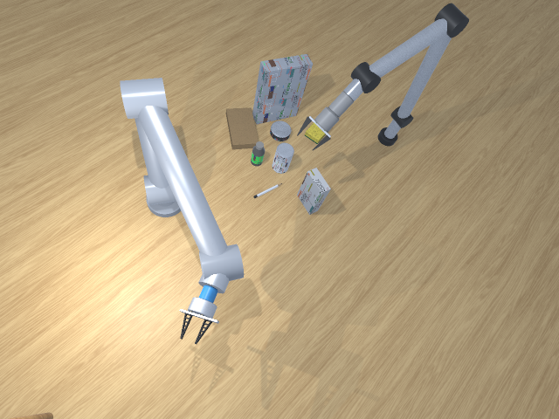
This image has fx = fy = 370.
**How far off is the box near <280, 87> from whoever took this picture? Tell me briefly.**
Around 4.6 ft.

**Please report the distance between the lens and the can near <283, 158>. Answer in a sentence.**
The camera is 4.5 ft from the can near <283, 158>.

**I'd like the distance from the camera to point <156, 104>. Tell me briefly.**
Roughly 3.2 ft.

